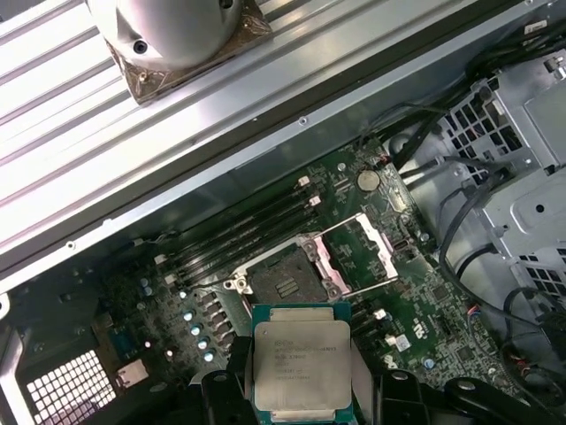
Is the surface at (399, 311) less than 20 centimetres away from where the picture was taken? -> No.
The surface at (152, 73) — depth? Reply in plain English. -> It's about 36 centimetres away.
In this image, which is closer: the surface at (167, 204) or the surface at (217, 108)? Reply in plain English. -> Going with the surface at (167, 204).
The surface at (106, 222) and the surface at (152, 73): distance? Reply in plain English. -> Best guess: 23 centimetres.
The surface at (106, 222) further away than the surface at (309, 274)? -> No.
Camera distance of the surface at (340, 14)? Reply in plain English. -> It's about 37 centimetres away.
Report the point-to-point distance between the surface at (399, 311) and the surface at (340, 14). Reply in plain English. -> It's about 31 centimetres.
